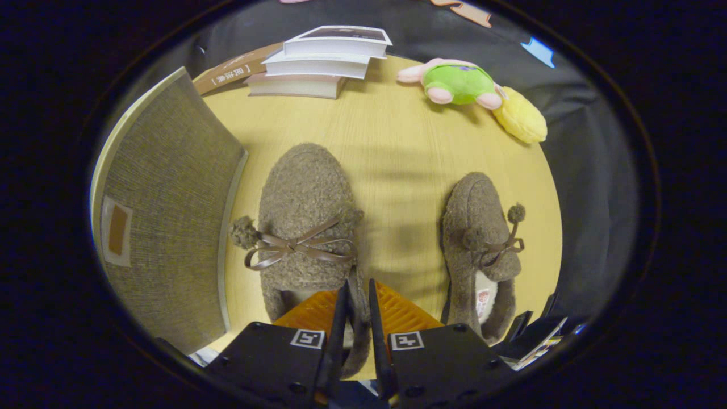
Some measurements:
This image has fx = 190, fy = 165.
Input: What is the distance between the camera and pixel 305,226, in inches?
Output: 4.7 inches
Input: How far does the camera sit from pixel 224,213, in inches?
Output: 6.6 inches
Input: How far away does pixel 314,103 sit from the point where this was shot, in inches?
Output: 9.3 inches
Input: What's the camera's distance to pixel 307,180, in inches?
Output: 5.4 inches
